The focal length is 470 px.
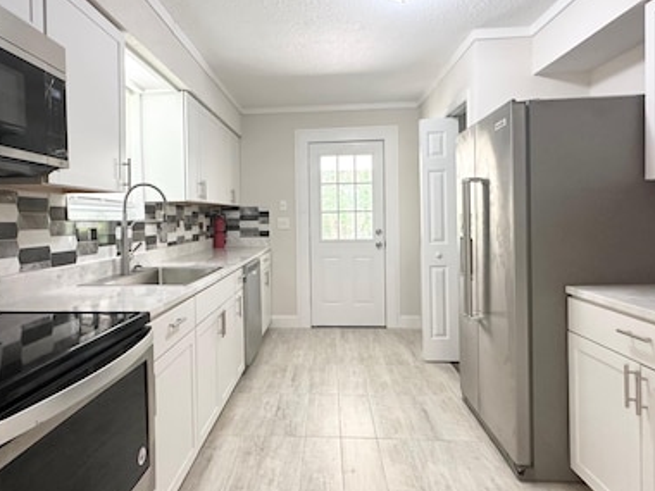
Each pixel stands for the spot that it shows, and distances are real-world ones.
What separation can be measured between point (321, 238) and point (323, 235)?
4cm

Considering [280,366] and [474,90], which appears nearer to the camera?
[474,90]

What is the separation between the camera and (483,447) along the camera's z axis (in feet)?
8.31

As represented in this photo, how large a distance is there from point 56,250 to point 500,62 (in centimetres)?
283

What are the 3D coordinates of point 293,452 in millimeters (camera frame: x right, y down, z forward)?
(-182, 1041, 2434)

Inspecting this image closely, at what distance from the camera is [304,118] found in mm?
5071

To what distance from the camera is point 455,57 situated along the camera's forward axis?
140 inches

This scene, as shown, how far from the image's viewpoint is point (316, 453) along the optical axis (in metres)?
2.42

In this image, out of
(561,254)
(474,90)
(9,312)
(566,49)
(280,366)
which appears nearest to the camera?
(9,312)

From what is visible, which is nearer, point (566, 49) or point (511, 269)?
point (511, 269)

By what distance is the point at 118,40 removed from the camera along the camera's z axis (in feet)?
6.59

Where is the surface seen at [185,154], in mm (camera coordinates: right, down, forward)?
(-986, -633, 3158)

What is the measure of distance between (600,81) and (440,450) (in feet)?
7.60

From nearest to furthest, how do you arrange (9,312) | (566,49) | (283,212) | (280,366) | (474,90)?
(9,312) < (566,49) < (474,90) < (280,366) < (283,212)

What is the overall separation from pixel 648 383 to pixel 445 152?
248 centimetres

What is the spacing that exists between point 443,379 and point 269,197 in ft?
8.58

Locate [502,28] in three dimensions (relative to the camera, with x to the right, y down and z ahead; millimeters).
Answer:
(1098, -1388, 3052)

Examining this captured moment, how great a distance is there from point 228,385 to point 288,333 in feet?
6.54

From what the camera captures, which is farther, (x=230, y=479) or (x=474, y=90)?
(x=474, y=90)

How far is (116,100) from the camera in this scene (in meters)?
2.00

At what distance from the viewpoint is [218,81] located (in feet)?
13.0

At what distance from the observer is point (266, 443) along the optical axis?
252cm

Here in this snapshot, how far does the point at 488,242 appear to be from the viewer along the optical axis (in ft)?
8.13
